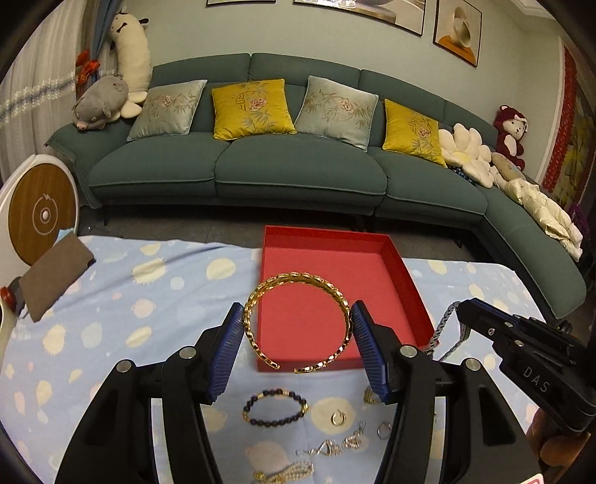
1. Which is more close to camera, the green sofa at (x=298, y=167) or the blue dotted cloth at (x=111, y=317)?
the blue dotted cloth
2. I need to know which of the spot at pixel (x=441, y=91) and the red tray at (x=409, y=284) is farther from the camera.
the spot at pixel (x=441, y=91)
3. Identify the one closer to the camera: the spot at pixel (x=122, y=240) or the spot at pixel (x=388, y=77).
the spot at pixel (x=122, y=240)
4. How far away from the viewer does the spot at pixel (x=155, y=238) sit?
977 millimetres
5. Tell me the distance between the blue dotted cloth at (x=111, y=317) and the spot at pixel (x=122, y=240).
195 millimetres
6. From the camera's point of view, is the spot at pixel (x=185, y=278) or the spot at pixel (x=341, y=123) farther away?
the spot at pixel (x=341, y=123)
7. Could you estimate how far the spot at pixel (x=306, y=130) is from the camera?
1121 millimetres
